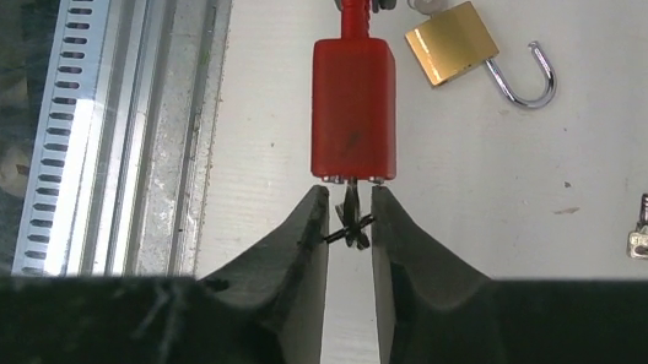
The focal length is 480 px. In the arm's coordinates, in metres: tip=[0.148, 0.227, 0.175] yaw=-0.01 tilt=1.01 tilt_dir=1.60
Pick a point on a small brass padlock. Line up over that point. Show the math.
Small brass padlock: pixel (453, 42)
Going straight down, the gripper lands at: (350, 197)
Gap right in the image: about 0.054 m
Gap up in the image: about 0.098 m
Image right, in the arm's axes = (cos(yaw), sin(yaw)) = (cos(-0.01), sin(-0.01)) = (1.000, -0.010)
Image up, in the arm's axes = (-sin(yaw), cos(yaw)) = (0.010, 1.000)
Move = gap right * image right + gap up * image up = 0.054 * (1.000, -0.010) + 0.098 * (0.010, 1.000) = (0.055, 0.097) m
Target = tip + move = (0.148, 0.227) + (0.055, 0.097) = (0.203, 0.324) m
Length of the move = sqrt(0.055^2 + 0.097^2) = 0.112 m
Lined up before the move (within 0.02 m)? 0.112 >= 0.02, so no
